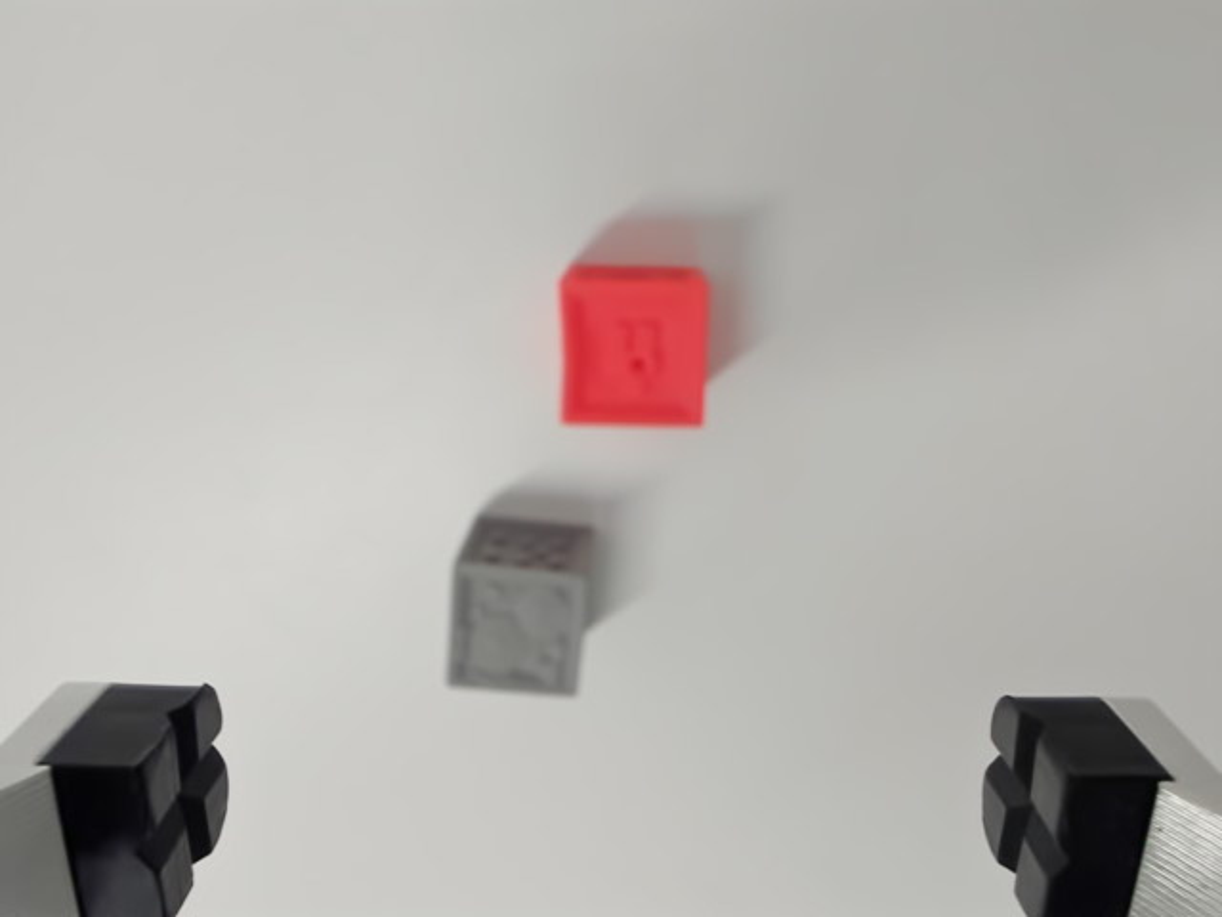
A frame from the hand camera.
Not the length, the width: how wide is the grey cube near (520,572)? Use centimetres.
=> 5.3 cm.
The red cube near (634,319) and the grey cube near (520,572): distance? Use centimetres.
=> 10.7 cm.
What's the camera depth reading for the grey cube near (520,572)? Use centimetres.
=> 37.5 cm.
